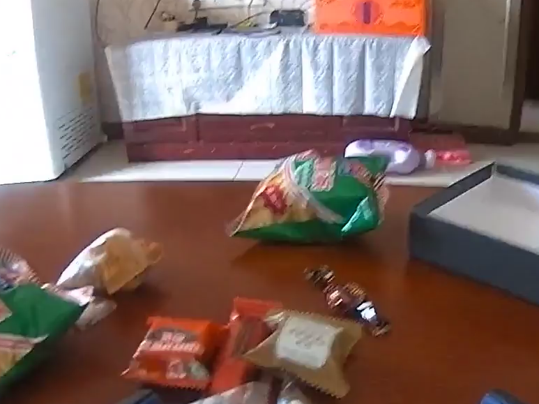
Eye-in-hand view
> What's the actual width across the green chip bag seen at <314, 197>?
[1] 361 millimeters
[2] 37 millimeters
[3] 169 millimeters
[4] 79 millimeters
4
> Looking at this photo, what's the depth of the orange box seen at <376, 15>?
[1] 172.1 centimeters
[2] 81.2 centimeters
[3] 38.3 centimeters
1
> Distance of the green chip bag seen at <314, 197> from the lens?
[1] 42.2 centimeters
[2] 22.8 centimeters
1
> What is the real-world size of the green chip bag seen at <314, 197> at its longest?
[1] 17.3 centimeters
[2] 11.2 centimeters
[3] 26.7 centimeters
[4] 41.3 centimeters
2
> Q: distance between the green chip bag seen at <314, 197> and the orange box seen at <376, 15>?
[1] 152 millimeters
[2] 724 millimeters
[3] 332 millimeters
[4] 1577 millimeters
4
